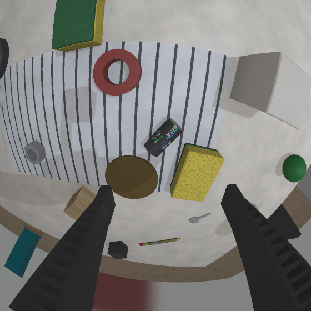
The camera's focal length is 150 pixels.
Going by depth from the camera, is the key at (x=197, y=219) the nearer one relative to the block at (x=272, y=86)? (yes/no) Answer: No.
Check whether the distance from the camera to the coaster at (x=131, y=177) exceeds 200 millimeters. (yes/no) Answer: Yes.
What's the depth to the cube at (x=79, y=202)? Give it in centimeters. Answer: 22.8
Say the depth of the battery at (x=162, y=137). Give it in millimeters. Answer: 185
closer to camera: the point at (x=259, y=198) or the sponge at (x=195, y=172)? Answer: sponge at (x=195, y=172)
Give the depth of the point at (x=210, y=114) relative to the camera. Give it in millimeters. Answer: 193
